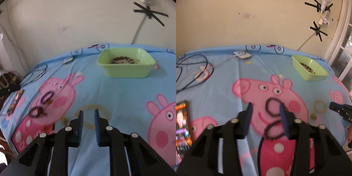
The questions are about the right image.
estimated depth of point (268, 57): 416 mm
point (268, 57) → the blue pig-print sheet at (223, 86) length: 278 mm
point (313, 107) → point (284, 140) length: 156 mm
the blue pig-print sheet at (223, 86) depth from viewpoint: 239 mm
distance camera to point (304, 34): 431 mm
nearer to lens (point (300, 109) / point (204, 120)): Point (204, 120)
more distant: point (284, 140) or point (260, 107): Point (260, 107)
